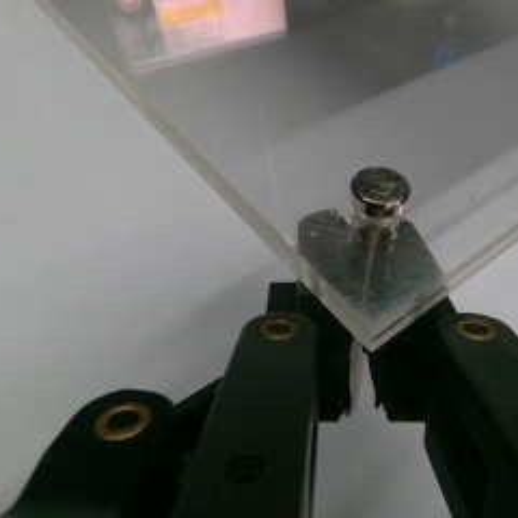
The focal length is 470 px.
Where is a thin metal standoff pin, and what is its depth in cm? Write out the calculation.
Location: (380, 188)
Opposite edges: (380, 169), (380, 240)
Size in pixels = 240 − 169 = 71 px
Physical size ≈ 1.3 cm
Distance = focal length × physical size / size in pixels = 470 × 1.3 / 71 = 8.6 cm
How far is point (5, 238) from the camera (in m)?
0.123
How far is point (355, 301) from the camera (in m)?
0.078
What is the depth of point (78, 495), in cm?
4.9
